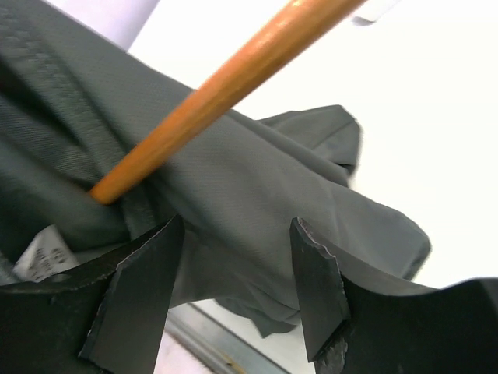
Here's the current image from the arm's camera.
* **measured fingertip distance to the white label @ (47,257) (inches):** 3
